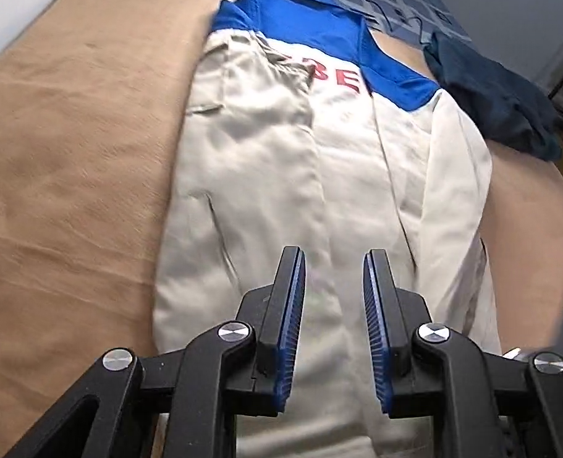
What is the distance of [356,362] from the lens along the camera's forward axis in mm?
277

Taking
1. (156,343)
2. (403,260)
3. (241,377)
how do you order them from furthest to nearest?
1. (403,260)
2. (156,343)
3. (241,377)

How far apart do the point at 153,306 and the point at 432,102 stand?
0.48 metres

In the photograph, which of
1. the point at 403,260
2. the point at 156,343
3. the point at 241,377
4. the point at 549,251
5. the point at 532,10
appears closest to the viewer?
the point at 241,377

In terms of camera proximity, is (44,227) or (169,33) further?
(169,33)

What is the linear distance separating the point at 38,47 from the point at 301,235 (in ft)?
1.21

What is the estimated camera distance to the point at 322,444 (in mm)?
230

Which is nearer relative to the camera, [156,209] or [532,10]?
[156,209]

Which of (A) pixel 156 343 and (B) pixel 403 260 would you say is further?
(B) pixel 403 260

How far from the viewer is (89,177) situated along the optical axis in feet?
0.96

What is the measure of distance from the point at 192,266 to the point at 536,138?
0.63 m

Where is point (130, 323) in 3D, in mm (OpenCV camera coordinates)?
(-107, 69, 248)

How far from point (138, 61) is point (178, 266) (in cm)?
26.7

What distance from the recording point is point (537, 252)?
1.471 ft

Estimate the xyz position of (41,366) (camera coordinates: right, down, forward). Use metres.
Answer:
(-0.162, 0.098, 0.205)

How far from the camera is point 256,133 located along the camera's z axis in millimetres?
365

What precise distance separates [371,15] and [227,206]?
28.52 inches

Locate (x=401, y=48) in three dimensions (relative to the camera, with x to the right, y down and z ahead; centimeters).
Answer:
(24.2, -36.7, 68.2)

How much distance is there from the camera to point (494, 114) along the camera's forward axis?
0.55 metres

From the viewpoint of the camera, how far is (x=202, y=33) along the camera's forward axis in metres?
0.46

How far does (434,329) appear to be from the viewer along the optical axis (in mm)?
80

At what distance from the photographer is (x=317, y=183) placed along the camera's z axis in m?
0.36

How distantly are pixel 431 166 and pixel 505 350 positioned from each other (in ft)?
0.77
